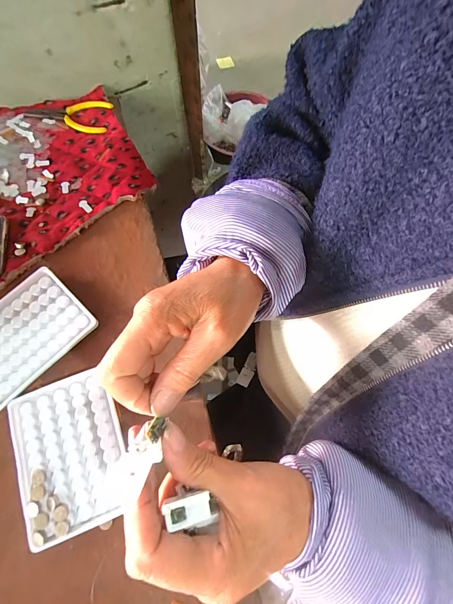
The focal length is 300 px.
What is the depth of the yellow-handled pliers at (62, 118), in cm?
41.9
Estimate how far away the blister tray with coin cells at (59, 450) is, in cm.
27.7
